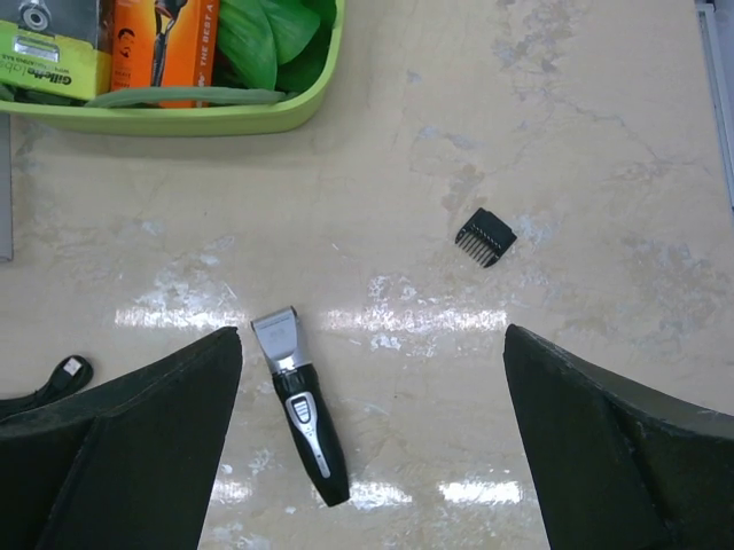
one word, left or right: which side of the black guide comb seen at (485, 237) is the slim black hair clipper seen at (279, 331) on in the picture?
left
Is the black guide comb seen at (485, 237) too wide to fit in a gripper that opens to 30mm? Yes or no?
yes
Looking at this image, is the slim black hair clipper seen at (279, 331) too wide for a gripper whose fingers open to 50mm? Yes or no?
no
